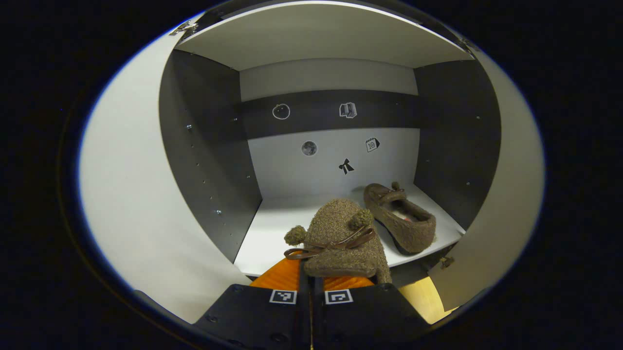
- Range to pixel <306, 82>?
A. 38.8 inches B. 12.2 inches C. 21.8 inches
- B. 12.2 inches
- distance from camera to pixel <362, 245>?
A. 4.2 inches B. 6.9 inches
- A. 4.2 inches
- How far is pixel <252, 264> from where the picture was taken?
A. 9.0 inches B. 15.4 inches
- A. 9.0 inches
- Which is nearest the camera out of pixel <301, 65> and pixel <198, 224>?
A. pixel <301, 65> B. pixel <198, 224>
- B. pixel <198, 224>
- Which of pixel <280, 254> and pixel <346, 232> is at the greater distance from the camera?
A. pixel <346, 232> B. pixel <280, 254>
- B. pixel <280, 254>
